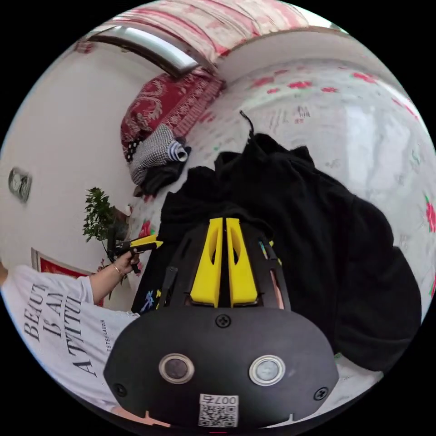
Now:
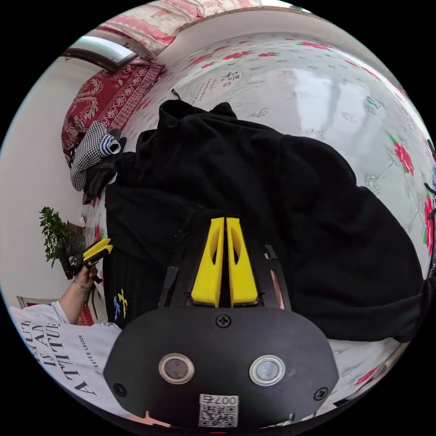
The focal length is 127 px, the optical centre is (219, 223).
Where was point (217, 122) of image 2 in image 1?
[301, 168]
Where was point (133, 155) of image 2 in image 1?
[213, 173]
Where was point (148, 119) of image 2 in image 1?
[216, 136]
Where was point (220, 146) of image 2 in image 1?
[302, 191]
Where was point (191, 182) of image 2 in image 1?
[273, 216]
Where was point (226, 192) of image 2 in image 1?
[303, 233]
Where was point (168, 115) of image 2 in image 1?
[259, 148]
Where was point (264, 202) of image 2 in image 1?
[330, 248]
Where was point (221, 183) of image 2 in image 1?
[300, 224]
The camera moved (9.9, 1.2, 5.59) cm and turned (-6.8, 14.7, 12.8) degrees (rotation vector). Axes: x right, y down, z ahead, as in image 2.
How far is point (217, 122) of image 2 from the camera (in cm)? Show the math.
Same point in image 1: (301, 168)
Lens distortion: too large to triangulate
Depth by eye ≈ 22.7 cm
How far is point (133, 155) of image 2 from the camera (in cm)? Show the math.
Same point in image 1: (213, 173)
Lens distortion: too large to triangulate
Depth by eye ≈ 33.2 cm
